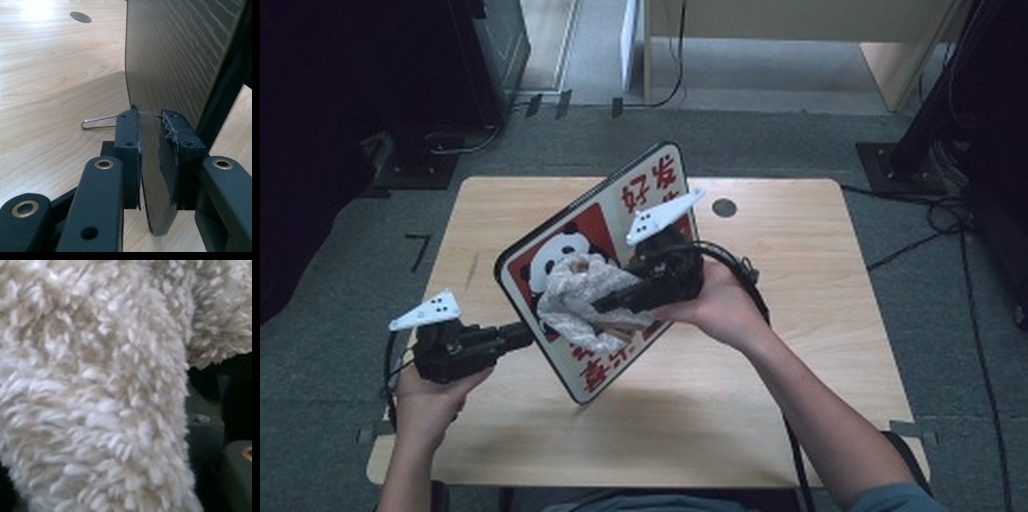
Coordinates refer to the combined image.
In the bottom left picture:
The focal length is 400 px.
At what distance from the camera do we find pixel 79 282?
73mm

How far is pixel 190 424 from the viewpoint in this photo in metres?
0.08

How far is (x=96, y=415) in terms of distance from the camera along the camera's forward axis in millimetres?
69

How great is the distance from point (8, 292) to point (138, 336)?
25 millimetres

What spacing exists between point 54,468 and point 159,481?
0.02m

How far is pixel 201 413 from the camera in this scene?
3.40 inches

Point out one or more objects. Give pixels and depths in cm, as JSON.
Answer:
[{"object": "cloth", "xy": [65, 334], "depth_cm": 7.1}]

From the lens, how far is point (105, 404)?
7.0 centimetres

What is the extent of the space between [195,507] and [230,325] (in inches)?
1.51

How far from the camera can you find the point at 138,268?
0.258ft

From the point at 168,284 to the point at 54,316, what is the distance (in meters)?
0.03

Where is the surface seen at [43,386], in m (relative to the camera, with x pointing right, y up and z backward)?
(-0.015, 0.000, -0.069)

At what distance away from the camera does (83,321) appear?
2.82 inches

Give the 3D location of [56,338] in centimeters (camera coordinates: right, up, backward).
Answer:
(-1.3, 0.9, -7.1)

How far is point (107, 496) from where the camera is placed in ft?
0.22
